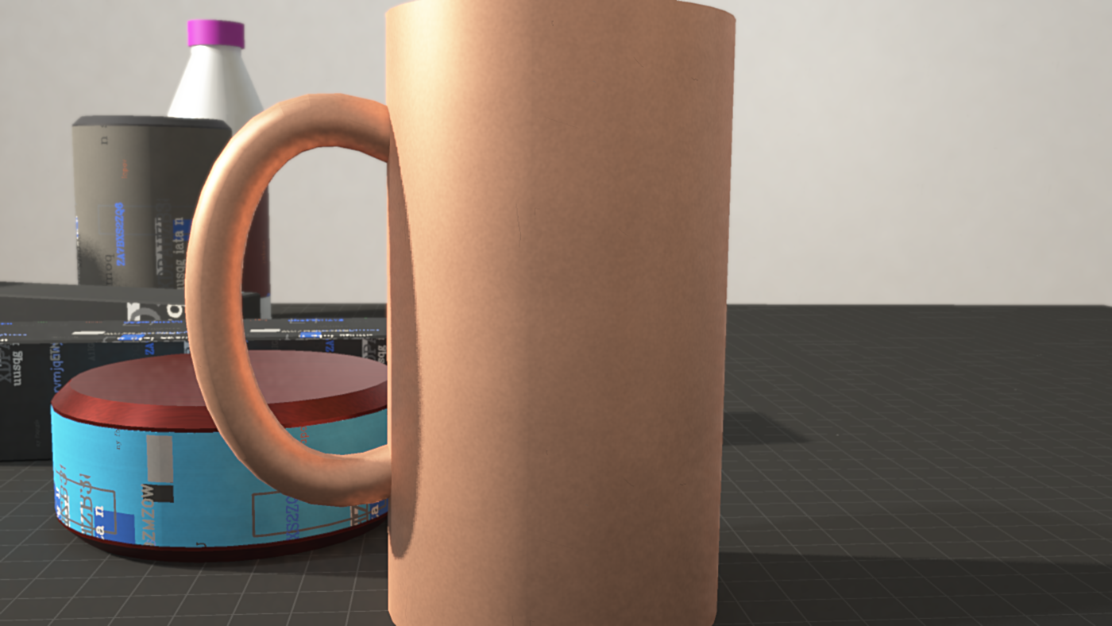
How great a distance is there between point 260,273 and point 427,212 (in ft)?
1.47

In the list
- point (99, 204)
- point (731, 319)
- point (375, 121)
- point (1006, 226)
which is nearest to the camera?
point (375, 121)

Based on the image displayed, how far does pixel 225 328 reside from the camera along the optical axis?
203 mm

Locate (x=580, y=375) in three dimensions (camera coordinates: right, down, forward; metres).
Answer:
(0.004, 0.010, 0.188)

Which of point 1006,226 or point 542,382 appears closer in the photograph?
point 542,382

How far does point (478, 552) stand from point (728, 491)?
0.421ft

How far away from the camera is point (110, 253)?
0.52 meters

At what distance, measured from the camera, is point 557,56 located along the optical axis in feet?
0.59

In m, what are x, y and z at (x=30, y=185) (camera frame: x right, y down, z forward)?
(-1.617, -0.392, 3.444)

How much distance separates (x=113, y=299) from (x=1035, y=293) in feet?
7.50

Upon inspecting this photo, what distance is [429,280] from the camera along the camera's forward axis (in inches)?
7.67

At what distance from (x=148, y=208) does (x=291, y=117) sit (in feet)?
1.14

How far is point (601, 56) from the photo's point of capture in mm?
182

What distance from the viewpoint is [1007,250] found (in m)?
2.39

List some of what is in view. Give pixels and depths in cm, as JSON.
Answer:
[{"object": "can", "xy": [183, 473], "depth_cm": 23.9}]

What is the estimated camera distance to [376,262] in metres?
3.00

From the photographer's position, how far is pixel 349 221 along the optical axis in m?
3.01

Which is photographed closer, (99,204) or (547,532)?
(547,532)
